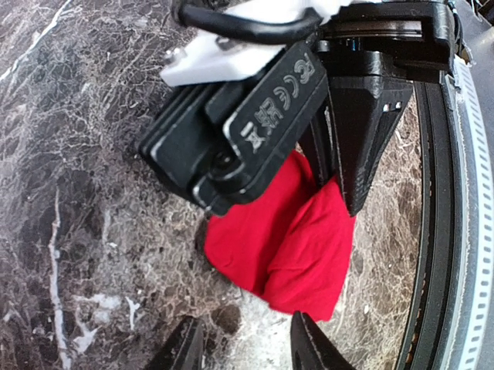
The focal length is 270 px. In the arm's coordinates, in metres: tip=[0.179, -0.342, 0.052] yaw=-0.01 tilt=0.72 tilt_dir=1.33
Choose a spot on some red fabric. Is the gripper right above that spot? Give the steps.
Red fabric: pixel (282, 246)
Where the gripper would land: (230, 305)
Error right in the picture ≈ 0.023 m
Error up in the picture ≈ 0.031 m
Picture right, in the arm's axes = (cos(yaw), sin(yaw)) = (cos(-0.01), sin(-0.01)) = (1.000, -0.010)
Picture up, in the arm's axes = (-sin(yaw), cos(yaw)) = (0.010, 1.000)
Move = error right × picture right + error up × picture up = 0.023 × (1.000, -0.010) + 0.031 × (0.010, 1.000) = (0.023, 0.031) m
New position = tip + move = (0.179, -0.342) + (0.023, 0.031) = (0.202, -0.311) m
Length of the move = √(0.023² + 0.031²) = 0.039 m
Lined up (within 0.02 m)? 0.039 ≥ 0.02, so no
